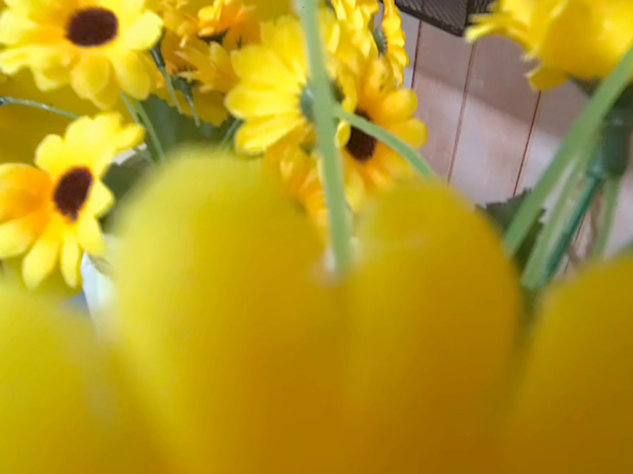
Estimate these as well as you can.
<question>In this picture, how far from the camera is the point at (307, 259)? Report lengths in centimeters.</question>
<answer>About 5.1 centimeters.</answer>
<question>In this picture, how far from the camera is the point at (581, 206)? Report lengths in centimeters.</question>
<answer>About 8.6 centimeters.</answer>
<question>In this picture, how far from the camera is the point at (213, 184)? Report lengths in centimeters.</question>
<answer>About 5.1 centimeters.</answer>
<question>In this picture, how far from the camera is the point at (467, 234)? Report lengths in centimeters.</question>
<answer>About 5.0 centimeters.</answer>
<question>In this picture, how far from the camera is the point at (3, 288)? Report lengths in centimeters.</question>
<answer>About 4.5 centimeters.</answer>
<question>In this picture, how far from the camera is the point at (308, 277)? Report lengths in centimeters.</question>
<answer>About 5.0 centimeters.</answer>
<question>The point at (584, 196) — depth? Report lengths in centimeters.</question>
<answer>About 8.4 centimeters.</answer>
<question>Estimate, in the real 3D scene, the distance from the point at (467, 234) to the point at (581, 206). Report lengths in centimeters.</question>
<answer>About 4.8 centimeters.</answer>
